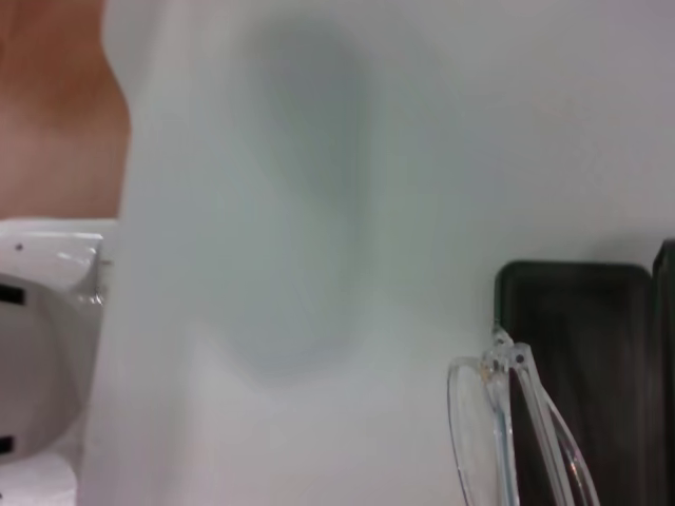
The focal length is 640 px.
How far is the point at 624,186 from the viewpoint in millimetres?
298

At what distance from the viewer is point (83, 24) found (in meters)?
0.36

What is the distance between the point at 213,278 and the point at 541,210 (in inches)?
6.22

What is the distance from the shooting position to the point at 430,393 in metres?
0.29

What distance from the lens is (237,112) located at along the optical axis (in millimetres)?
322

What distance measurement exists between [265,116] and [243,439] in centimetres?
15.6

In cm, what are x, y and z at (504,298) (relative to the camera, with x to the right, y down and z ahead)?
(7.0, 1.9, 27.9)

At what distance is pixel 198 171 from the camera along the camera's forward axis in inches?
12.48

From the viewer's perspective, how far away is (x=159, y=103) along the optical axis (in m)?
0.33

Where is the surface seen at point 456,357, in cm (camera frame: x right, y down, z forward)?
(5.1, 4.7, 29.0)

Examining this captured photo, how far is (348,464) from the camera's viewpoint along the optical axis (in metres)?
0.28

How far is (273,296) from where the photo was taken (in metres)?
0.30

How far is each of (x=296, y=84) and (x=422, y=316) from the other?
132 millimetres

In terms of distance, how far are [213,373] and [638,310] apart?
189 millimetres

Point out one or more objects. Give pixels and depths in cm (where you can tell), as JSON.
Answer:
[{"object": "glasses", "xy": [496, 423]}, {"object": "dark case", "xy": [575, 317], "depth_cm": 27.5}]

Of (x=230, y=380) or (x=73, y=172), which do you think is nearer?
(x=230, y=380)
